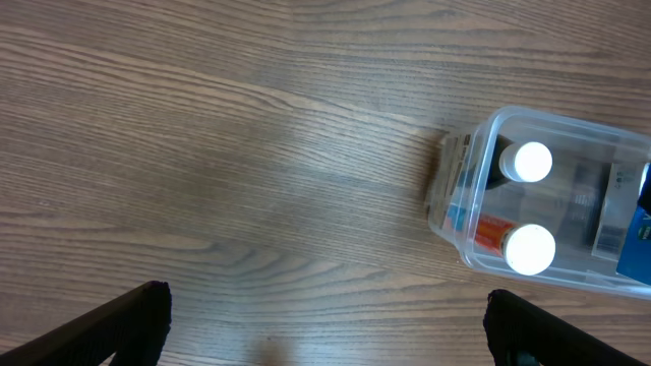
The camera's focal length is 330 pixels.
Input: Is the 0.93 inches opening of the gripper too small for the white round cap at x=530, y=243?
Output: Yes
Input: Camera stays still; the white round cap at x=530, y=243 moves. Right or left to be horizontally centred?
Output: Left
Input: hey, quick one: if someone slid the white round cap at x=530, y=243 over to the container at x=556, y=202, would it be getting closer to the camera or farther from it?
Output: Farther
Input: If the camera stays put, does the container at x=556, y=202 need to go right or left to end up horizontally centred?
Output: Left
